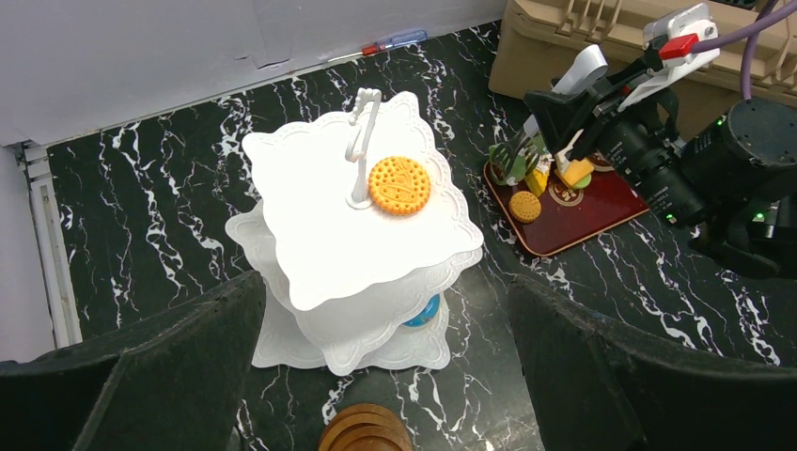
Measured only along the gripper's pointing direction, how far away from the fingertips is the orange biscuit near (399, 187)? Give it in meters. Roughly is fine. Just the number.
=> 0.14
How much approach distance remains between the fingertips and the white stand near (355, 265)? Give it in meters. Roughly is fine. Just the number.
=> 0.08
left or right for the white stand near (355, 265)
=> left
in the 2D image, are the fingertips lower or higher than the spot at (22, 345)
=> higher
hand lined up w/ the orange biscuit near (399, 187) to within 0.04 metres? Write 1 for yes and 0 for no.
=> 0
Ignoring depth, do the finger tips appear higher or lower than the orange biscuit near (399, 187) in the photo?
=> lower
